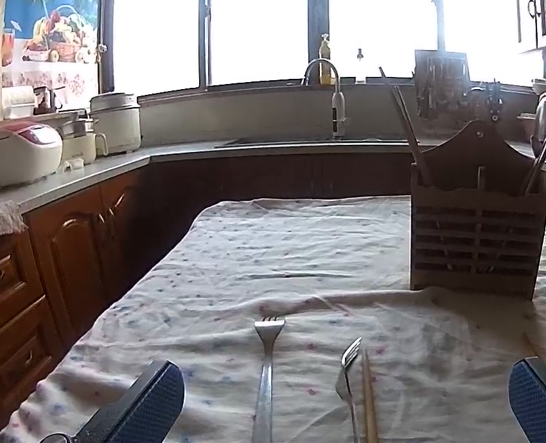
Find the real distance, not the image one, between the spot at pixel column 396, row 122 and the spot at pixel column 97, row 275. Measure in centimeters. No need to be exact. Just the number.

150

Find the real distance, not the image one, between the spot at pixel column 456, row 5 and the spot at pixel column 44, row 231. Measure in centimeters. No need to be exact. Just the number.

218

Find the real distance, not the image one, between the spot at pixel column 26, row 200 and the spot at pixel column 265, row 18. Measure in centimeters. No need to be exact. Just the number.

167

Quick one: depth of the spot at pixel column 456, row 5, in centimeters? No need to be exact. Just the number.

179

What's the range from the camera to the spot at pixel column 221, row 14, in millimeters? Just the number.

2091

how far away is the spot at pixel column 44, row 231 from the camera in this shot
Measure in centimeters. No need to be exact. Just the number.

99

